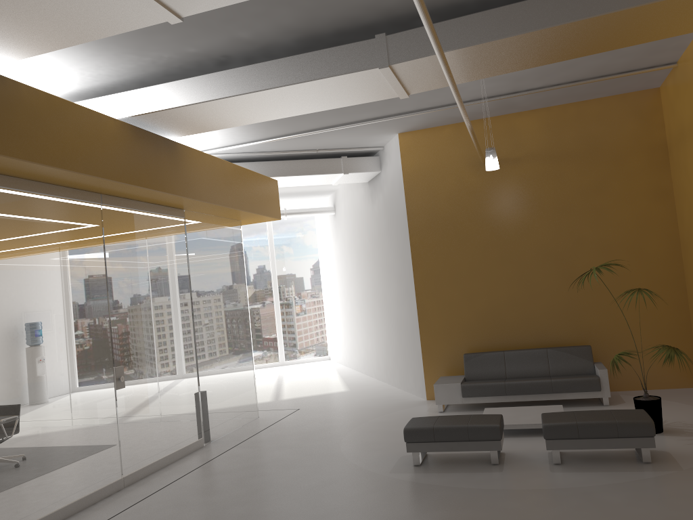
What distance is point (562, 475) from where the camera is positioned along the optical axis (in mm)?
5571

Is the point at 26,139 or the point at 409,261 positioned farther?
the point at 409,261

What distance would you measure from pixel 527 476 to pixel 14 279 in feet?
16.8

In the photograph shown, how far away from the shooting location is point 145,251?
7473mm

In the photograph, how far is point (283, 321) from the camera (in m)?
17.6

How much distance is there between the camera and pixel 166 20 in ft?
15.0

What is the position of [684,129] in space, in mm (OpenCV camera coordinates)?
(4513, -1739, 8012)

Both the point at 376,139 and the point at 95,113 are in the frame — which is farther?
the point at 376,139

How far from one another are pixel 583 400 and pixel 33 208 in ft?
24.7

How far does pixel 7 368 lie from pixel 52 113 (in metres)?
2.34

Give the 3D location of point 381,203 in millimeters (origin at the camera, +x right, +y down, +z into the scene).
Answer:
(666, -1080, 11469)

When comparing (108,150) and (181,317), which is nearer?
(108,150)

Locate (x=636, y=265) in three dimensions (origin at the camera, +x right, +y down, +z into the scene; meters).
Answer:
(4.38, 0.08, 9.07)

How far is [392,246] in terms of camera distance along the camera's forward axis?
11043 millimetres

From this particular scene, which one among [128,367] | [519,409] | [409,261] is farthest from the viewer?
[409,261]

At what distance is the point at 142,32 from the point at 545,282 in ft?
22.3

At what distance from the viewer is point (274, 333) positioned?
17479mm

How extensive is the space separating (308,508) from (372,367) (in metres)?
7.79

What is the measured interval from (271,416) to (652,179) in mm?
7026

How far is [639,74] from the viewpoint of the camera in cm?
836

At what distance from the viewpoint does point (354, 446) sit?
740cm

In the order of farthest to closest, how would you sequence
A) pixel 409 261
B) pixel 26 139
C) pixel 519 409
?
pixel 409 261, pixel 519 409, pixel 26 139

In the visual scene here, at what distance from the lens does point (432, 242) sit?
9.98 metres
